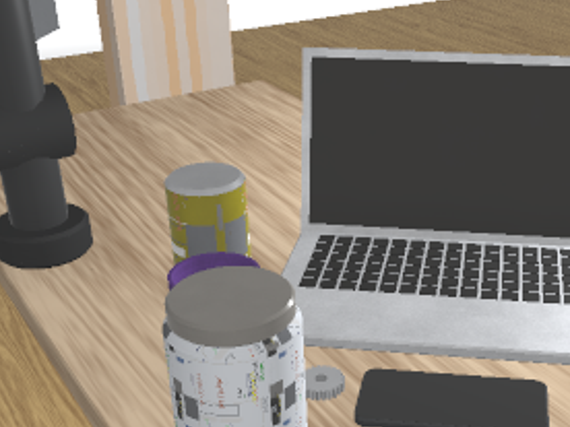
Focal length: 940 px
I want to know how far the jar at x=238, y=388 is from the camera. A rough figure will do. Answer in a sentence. The depth is 574 mm.
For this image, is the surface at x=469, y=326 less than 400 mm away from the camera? no
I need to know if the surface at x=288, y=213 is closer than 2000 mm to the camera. yes
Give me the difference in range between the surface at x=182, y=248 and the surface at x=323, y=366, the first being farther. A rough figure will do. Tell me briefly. by 118 mm
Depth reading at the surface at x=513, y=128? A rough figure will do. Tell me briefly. 926 mm or so.
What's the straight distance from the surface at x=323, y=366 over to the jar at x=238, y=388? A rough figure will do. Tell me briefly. Approximately 201 mm.
